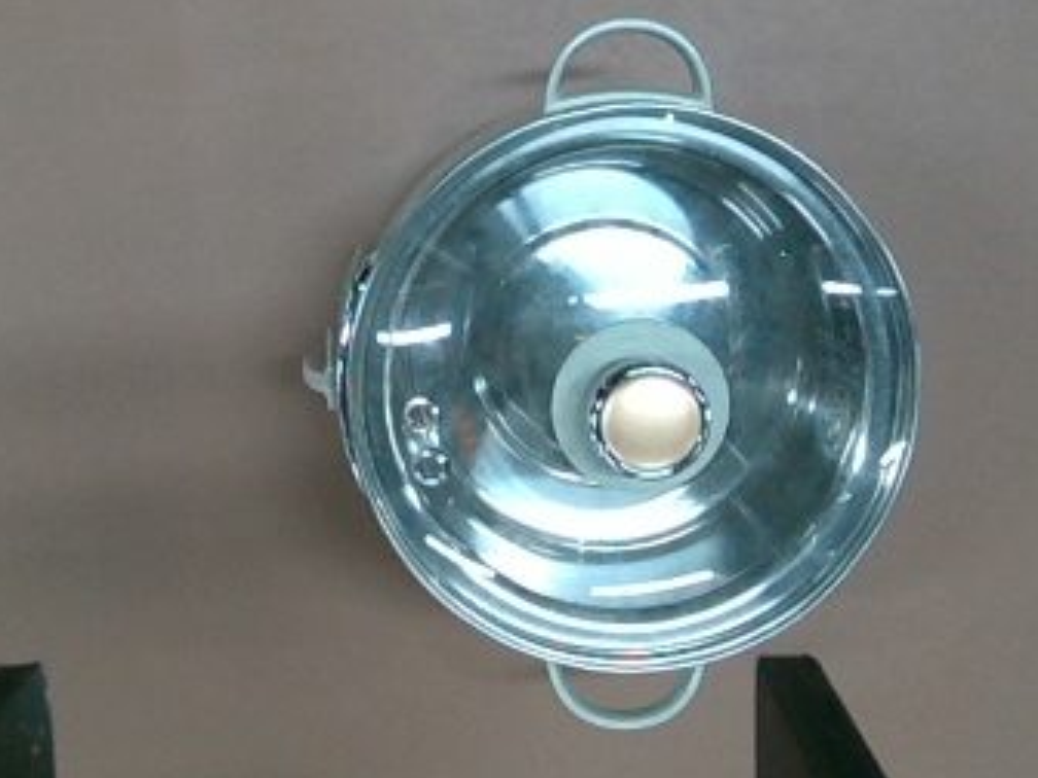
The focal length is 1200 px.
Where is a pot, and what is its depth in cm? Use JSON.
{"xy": [647, 396], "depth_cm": 45.2}
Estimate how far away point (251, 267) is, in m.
0.628
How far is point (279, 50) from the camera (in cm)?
62.0
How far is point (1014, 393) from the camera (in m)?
0.637
